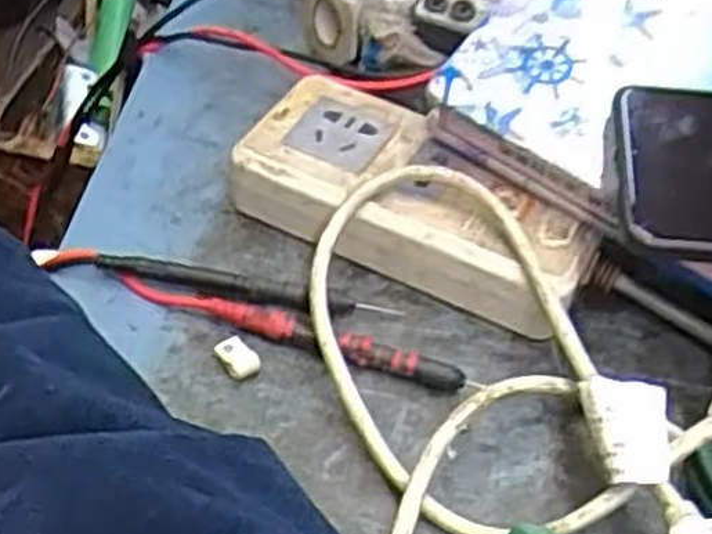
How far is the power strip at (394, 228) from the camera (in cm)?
40.4
